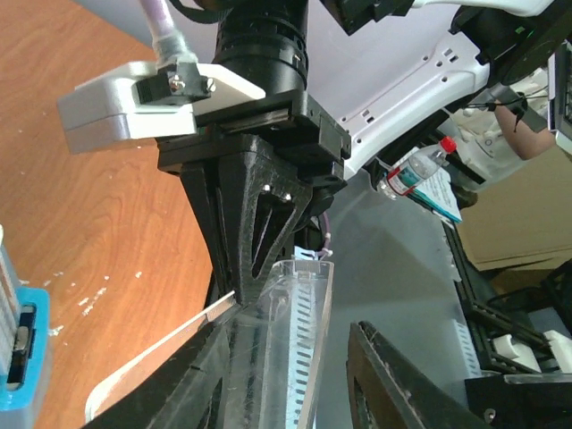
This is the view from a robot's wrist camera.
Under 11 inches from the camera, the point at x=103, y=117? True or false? true
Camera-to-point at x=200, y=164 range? 7.3 inches
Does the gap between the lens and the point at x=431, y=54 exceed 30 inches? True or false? false
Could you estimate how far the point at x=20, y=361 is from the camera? 8.8 inches
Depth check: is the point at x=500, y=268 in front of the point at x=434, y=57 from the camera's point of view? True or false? false
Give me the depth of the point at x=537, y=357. 31.7 inches
